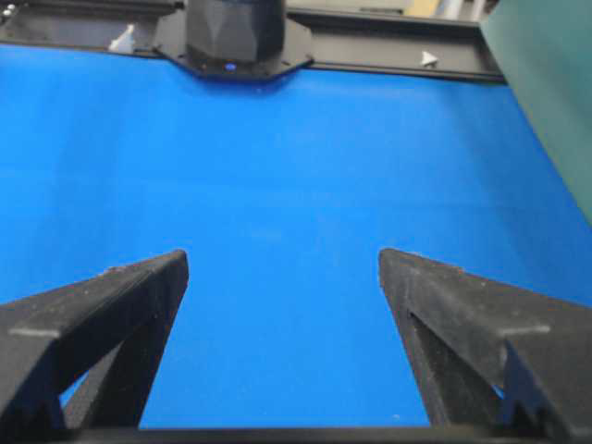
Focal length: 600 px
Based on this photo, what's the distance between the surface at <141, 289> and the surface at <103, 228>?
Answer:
roughly 397 millimetres
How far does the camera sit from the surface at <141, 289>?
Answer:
roughly 125 millimetres
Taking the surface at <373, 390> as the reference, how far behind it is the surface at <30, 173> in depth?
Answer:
roughly 127 millimetres
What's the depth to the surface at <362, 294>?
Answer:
roughly 478 millimetres
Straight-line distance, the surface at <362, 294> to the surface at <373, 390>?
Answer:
roughly 87 millimetres
